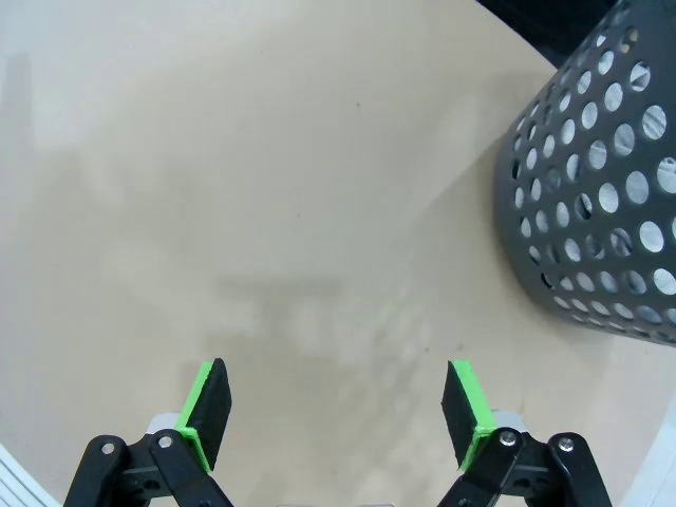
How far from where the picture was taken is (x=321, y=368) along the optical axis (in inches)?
9.45

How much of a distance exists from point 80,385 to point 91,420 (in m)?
0.03

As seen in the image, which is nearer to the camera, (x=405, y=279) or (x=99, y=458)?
(x=99, y=458)

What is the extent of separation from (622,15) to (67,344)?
376 millimetres

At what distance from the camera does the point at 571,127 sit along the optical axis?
16.5 cm

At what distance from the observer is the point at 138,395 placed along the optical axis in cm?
21.6

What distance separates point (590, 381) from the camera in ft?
0.91

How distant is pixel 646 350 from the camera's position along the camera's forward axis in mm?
297

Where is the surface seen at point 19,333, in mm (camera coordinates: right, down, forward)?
(-229, 50, 202)

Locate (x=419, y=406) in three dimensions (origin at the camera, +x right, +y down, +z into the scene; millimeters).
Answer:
(56, 98, 249)

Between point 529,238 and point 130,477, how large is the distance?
242mm

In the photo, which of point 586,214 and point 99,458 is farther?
point 586,214

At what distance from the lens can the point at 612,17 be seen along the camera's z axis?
127 mm

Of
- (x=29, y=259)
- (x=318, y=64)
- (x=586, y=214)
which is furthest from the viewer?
(x=318, y=64)

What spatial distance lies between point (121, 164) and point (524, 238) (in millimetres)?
278

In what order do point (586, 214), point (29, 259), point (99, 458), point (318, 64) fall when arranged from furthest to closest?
1. point (318, 64)
2. point (29, 259)
3. point (586, 214)
4. point (99, 458)

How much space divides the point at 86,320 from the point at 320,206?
0.582 ft

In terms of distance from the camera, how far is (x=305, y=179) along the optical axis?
25.2 centimetres

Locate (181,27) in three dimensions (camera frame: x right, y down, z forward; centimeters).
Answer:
(-12.7, -19.0, 24.9)

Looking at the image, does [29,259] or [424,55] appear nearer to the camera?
[29,259]

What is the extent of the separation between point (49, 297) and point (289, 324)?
173mm

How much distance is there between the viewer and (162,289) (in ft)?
0.74

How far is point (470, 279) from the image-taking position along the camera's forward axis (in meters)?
0.27
